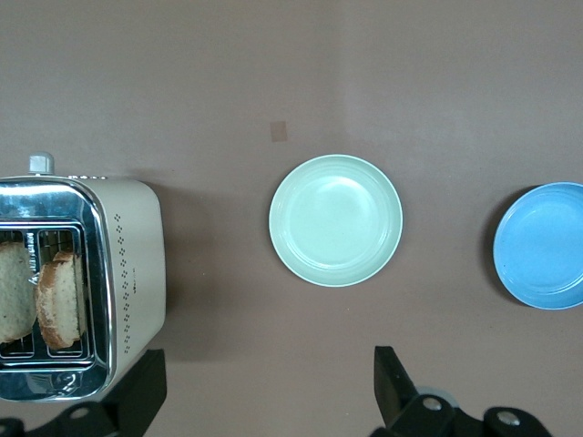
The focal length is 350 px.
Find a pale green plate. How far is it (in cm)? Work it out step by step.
Position in the image: (336, 221)
Edge pixels: (269, 221), (403, 221)
Apparent size = 403 - 269 = 134 px
True size ≈ 20.0 cm
Depth = focal length × true size / apparent size = 350 × 20.0 / 134 = 52.2 cm
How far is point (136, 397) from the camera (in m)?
0.122
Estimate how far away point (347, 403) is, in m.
0.581
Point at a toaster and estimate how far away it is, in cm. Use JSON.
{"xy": [127, 265], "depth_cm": 41.5}
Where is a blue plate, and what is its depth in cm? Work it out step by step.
Position in the image: (541, 247)
Edge pixels: (537, 187), (537, 308)
Apparent size = 308 - 187 = 121 px
True size ≈ 18.6 cm
Depth = focal length × true size / apparent size = 350 × 18.6 / 121 = 53.8 cm
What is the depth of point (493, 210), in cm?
54.8
